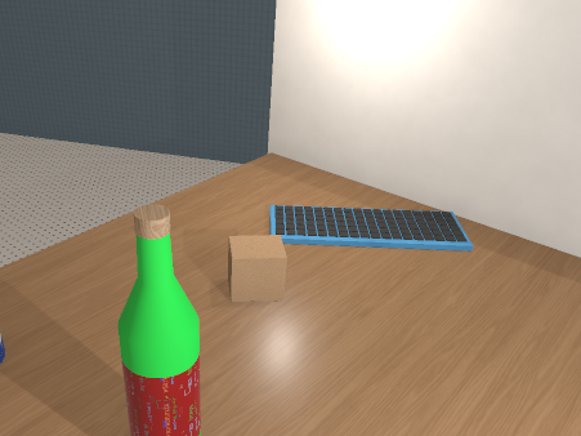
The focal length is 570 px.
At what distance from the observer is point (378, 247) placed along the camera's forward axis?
1.046 metres

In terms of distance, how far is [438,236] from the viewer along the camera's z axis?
1065 millimetres

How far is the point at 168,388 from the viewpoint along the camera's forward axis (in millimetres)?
514

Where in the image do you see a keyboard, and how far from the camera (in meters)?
[369, 227], 1.078 meters

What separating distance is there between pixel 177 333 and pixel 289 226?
0.580m

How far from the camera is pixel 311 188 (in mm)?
1252

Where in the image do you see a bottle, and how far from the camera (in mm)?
(160, 357), 494 mm

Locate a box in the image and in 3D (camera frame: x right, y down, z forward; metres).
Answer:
[257, 267], at (-0.049, 0.074, 0.845)

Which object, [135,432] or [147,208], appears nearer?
[147,208]

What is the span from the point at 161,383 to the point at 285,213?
0.627m

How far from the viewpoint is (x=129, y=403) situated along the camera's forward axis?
538mm

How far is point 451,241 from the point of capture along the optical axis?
1058mm

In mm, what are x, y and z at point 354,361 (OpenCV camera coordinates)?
(87, 194, 771)

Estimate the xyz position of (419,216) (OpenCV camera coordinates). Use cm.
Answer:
(24.4, -0.1, 113.3)

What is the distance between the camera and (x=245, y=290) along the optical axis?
861 millimetres

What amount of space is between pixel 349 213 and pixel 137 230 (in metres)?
0.701

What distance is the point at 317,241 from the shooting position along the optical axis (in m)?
1.036

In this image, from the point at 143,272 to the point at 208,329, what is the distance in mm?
344

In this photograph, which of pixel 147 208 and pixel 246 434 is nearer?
pixel 147 208

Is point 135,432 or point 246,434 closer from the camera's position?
point 135,432
